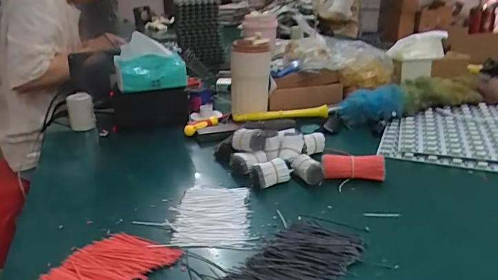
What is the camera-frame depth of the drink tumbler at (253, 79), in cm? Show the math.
Edges: (250, 36), (250, 112)
Real size parallel to the image plane: about 15.9 cm
Apparent size = 112 - 36 = 76 px
Focal length: about 400 px
Depth = focal length * real size / apparent size = 400 * 15.9 / 76 = 83.7 cm
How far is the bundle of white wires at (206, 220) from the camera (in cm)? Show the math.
Edges: (170, 210), (252, 210)
Real size parallel to the image plane: about 10.2 cm
Apparent size = 252 - 170 = 82 px
Depth = focal length * real size / apparent size = 400 * 10.2 / 82 = 49.8 cm
